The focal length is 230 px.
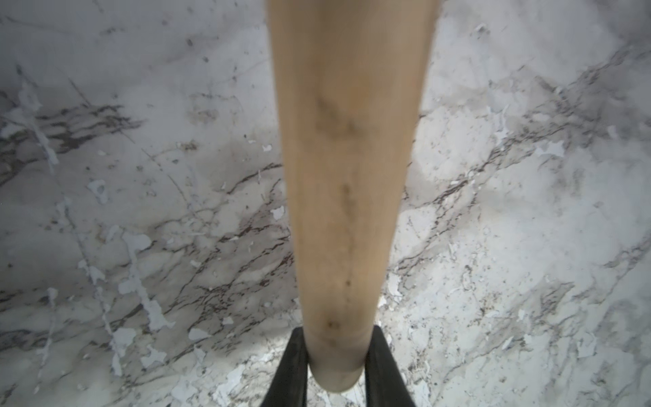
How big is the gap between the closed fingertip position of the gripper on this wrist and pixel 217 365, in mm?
60

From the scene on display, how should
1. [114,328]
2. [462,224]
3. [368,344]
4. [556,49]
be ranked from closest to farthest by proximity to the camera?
[368,344] → [114,328] → [462,224] → [556,49]

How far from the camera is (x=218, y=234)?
0.111 meters

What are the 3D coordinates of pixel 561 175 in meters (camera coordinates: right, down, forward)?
(0.180, -0.023, 0.177)

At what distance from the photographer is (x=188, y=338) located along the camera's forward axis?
0.107 meters

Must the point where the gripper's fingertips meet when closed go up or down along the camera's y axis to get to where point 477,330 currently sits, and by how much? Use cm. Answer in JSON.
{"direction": "down", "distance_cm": 2.7}

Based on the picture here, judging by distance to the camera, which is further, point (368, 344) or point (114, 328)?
point (114, 328)

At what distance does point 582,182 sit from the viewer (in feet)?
0.603

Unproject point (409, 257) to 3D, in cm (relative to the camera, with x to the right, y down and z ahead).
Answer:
(4.9, 2.9, 13.9)

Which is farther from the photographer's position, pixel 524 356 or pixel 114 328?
pixel 524 356

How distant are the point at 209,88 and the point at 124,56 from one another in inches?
1.39

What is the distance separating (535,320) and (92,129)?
0.285 metres

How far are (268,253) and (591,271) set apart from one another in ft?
0.840

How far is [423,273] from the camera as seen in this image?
0.467ft

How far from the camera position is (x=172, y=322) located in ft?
0.345

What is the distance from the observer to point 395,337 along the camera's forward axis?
0.449ft

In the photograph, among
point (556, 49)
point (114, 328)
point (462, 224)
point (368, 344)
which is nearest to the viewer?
point (368, 344)

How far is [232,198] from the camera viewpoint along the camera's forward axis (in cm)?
11.2

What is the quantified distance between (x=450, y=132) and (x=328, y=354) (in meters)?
0.142

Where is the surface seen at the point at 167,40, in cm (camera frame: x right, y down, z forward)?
(-7.4, -7.2, 10.5)

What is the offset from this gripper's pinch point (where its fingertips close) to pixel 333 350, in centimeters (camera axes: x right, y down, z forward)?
(0.1, -1.2, -2.9)

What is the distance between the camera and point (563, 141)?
177 millimetres

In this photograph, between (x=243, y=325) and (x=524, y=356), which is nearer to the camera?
(x=243, y=325)

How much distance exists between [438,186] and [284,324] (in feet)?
0.389

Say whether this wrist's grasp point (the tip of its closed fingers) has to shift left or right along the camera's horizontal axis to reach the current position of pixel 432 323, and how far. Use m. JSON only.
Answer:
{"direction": "right", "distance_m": 0.065}

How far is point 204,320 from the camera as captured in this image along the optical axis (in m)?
0.109
